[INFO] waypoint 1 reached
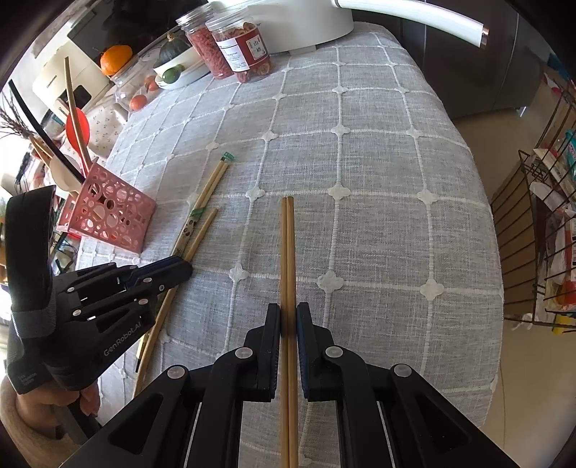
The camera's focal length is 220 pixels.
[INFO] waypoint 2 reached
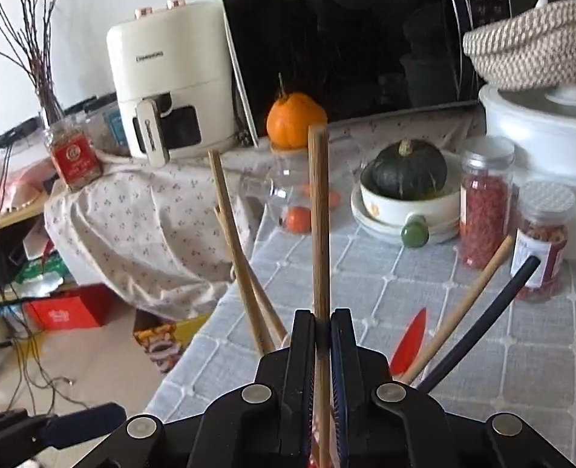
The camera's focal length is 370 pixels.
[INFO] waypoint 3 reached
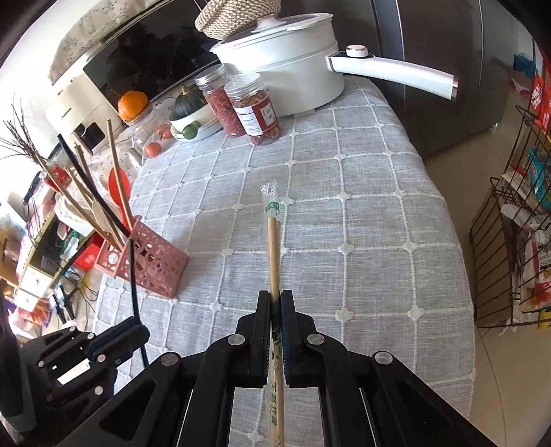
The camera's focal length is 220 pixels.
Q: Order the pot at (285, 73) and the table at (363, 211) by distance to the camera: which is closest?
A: the table
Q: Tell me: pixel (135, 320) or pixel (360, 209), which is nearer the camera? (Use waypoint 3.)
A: pixel (135, 320)
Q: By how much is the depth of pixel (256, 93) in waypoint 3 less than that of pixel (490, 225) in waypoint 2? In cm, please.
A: 7.3 cm
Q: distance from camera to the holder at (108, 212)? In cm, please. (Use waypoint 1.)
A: approximately 16.5 cm
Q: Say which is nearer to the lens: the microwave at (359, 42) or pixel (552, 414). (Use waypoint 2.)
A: pixel (552, 414)
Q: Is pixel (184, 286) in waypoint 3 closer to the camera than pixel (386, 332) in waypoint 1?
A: no
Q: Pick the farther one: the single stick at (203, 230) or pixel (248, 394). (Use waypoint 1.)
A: the single stick at (203, 230)
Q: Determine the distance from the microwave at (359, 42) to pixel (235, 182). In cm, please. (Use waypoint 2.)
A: approximately 29.9 cm
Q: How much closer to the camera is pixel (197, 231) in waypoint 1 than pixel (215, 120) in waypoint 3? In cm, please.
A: 20.6 cm
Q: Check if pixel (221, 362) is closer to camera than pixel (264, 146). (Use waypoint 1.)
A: yes
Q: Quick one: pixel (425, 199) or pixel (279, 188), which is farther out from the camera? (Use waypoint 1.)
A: pixel (279, 188)
